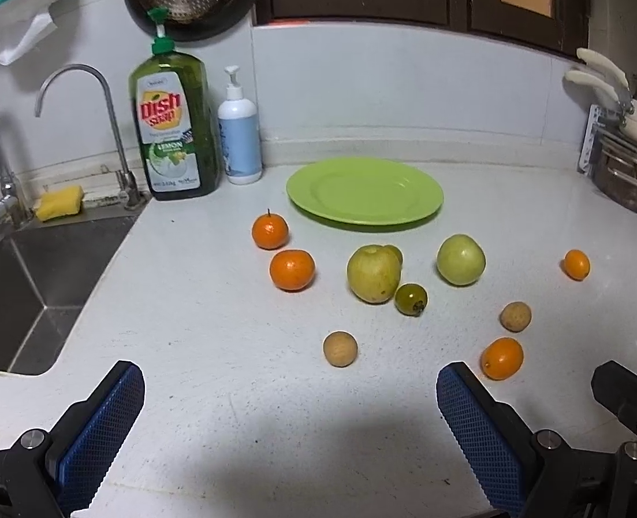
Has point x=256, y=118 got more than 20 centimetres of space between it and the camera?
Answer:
yep
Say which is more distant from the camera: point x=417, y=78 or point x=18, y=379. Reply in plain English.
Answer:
Looks like point x=417, y=78.
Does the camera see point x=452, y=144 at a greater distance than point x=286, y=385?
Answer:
yep
